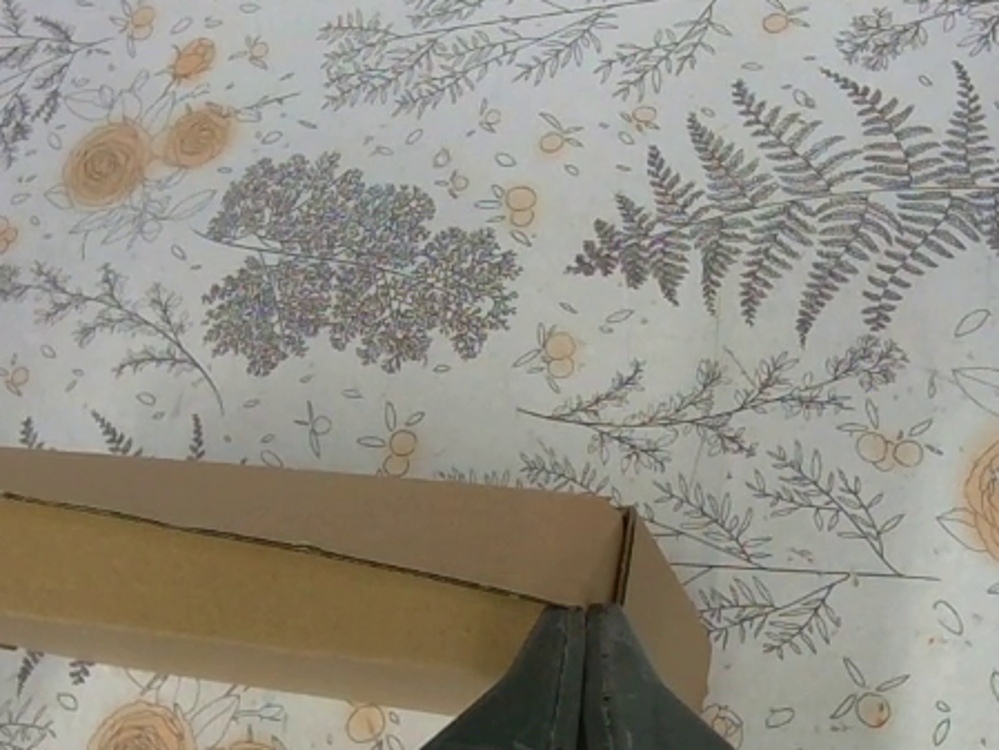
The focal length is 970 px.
### Is 2 cm more than the distance from the fingertips to the cardboard located at (337, 586)?
no

